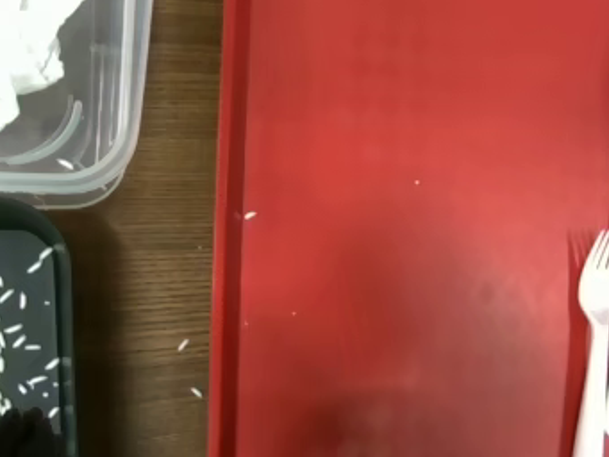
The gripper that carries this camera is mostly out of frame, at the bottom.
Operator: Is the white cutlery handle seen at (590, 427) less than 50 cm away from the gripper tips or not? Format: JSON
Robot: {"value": true}
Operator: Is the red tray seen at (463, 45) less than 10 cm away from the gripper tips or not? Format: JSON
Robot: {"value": false}
